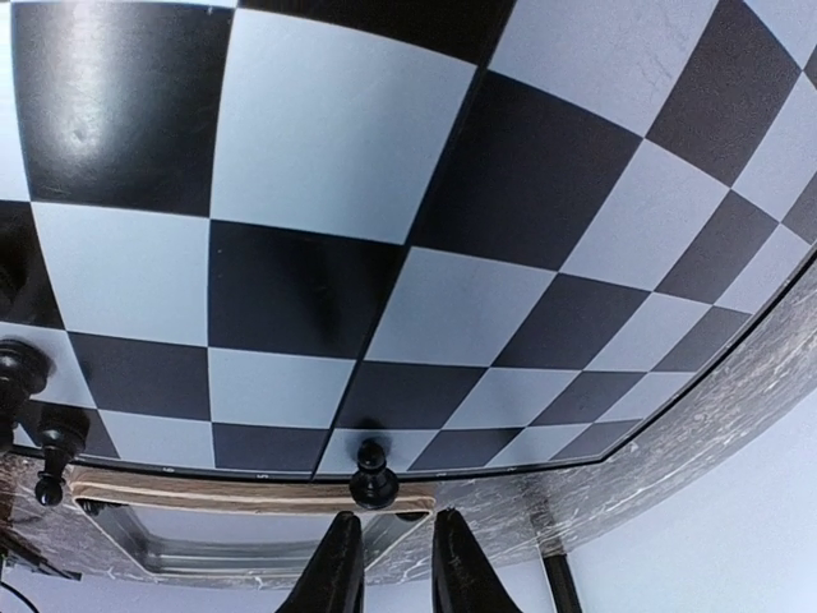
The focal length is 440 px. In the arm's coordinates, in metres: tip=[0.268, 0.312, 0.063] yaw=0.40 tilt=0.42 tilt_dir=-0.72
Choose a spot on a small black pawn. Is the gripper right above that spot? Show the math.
Small black pawn: at (373, 485)
Where the gripper would land: (376, 419)
Gap right in the picture ≈ -0.004 m
Gap up in the picture ≈ -0.029 m
Picture right, in the arm's axes = (cos(yaw), sin(yaw)) = (cos(0.40), sin(0.40)) = (0.921, 0.389)
Picture up, in the arm's axes = (-sin(yaw), cos(yaw)) = (-0.389, 0.921)
Move = gap right · picture right + gap up · picture up = -0.004 · (0.921, 0.389) + (-0.029) · (-0.389, 0.921) = (0.008, -0.028) m
Goal = tip + move = (0.268, 0.312) + (0.008, -0.028) = (0.276, 0.284) m
Length of the move = √(0.008² + (-0.028)²) = 0.029 m
Lined up (within 0.02 m)? 0.029 ≥ 0.02, so no
